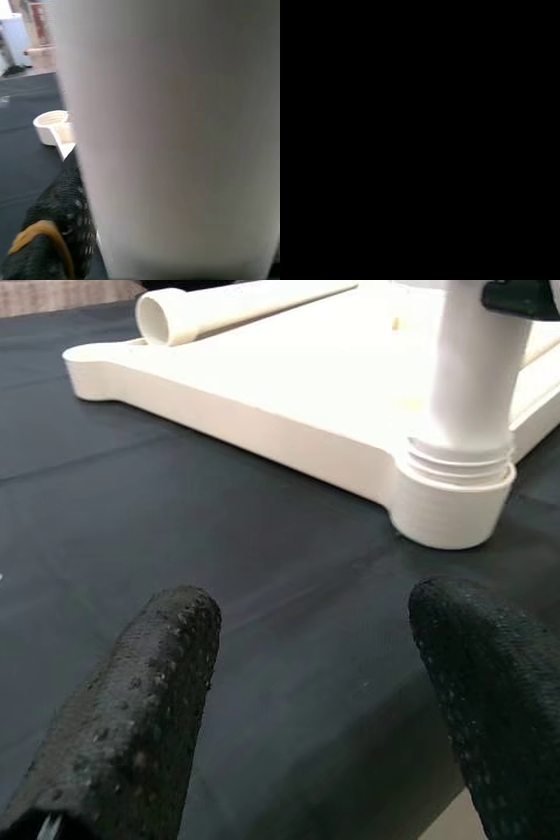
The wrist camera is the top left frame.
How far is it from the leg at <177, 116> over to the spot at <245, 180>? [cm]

2.3cm

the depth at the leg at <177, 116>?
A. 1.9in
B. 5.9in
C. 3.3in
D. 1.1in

A

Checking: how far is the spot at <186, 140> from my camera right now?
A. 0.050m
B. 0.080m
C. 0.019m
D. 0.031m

A

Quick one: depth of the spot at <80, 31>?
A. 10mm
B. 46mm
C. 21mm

B

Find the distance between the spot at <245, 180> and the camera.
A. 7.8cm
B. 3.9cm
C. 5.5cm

C

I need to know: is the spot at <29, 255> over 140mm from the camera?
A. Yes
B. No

B

